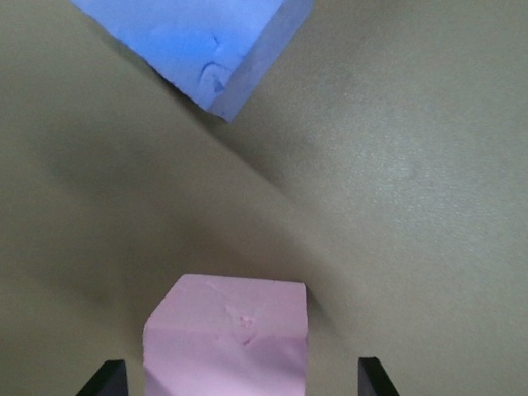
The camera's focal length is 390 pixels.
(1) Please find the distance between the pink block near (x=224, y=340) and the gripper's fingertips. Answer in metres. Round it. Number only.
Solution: 0.03
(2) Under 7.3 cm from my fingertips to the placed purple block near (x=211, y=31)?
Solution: No.
